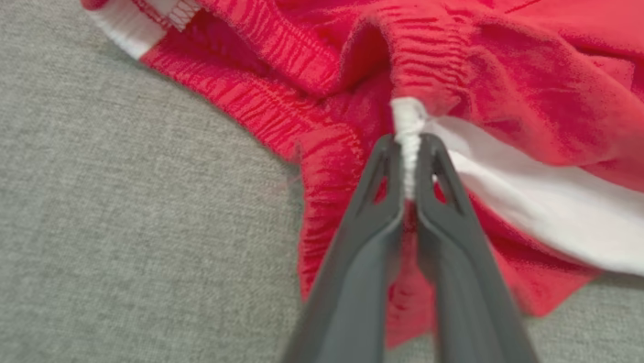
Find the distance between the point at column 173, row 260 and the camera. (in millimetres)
The camera is 129 millimetres from the point at column 173, row 260.
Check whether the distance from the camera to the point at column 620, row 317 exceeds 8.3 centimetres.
Yes.
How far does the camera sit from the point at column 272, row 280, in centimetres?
13.1 centimetres.
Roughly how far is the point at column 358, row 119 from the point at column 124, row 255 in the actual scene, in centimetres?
approx 7.4 centimetres
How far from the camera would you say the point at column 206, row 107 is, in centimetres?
15.3 centimetres from the camera.
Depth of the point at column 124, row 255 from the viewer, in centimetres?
Depth: 12.9 centimetres.
